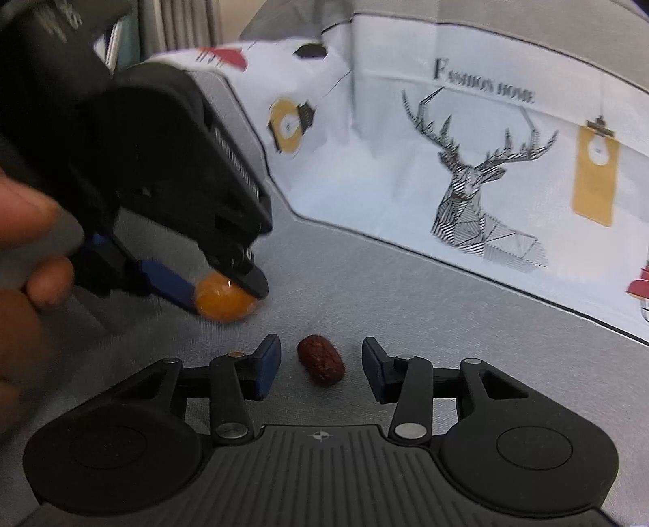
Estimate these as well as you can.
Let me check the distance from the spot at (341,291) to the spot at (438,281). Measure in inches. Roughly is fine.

3 in.

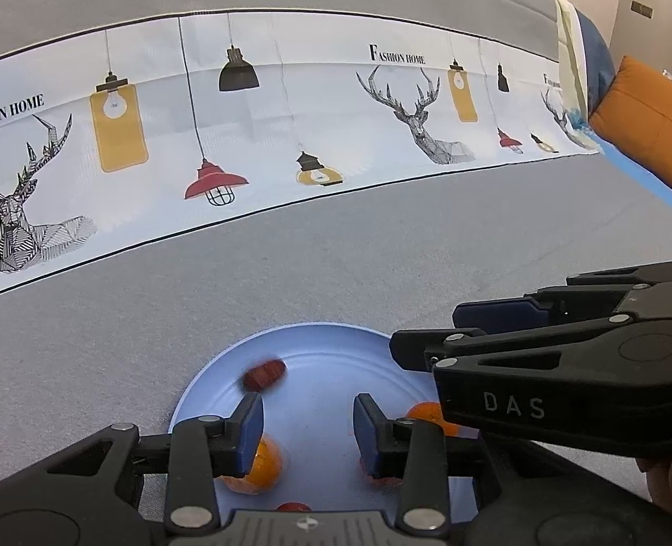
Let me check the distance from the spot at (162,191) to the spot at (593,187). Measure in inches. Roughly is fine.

33 in.

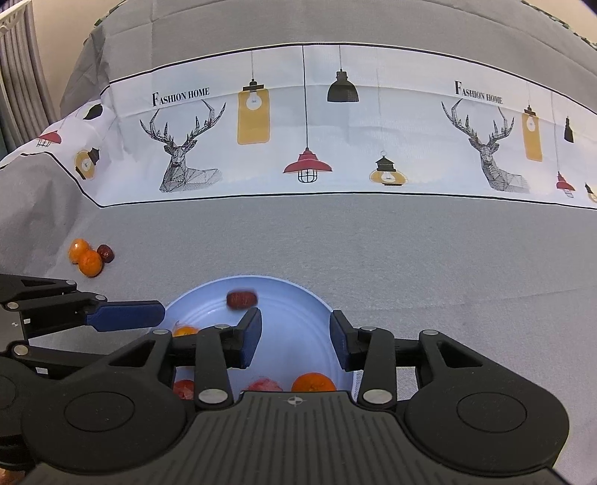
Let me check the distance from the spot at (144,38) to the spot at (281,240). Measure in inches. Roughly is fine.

21 in.

